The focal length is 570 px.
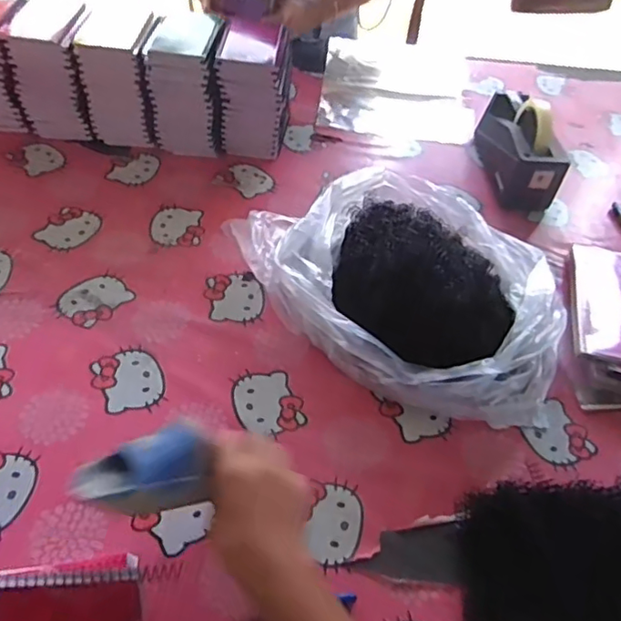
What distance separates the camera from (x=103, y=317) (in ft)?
2.275

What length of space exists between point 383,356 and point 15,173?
2.033 ft

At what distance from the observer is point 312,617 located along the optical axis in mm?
399

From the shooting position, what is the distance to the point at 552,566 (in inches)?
20.74

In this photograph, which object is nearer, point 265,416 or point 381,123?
point 265,416

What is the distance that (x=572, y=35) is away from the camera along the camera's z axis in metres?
1.672

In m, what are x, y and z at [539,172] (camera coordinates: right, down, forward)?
(0.334, -0.201, 0.835)

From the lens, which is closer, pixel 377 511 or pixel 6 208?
pixel 377 511

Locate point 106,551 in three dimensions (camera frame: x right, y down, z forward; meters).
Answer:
(-0.187, 0.221, 0.525)

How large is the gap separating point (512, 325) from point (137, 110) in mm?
636

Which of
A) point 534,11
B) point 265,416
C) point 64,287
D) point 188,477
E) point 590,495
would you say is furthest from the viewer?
point 534,11

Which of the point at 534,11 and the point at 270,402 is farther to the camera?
the point at 534,11

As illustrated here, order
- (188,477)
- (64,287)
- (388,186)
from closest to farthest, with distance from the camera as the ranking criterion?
1. (188,477)
2. (64,287)
3. (388,186)

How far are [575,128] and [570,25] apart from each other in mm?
811

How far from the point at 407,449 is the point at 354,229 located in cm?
26.7

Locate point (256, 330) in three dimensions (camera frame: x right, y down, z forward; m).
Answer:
(-0.066, 0.024, 0.697)

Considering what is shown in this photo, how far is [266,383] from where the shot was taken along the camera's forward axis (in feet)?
2.131

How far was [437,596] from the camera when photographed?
515 millimetres

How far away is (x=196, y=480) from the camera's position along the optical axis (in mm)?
444

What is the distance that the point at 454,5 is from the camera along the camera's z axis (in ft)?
5.495

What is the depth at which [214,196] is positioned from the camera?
2.793ft

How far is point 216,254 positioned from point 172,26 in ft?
3.727

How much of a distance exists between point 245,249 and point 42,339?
0.856 ft
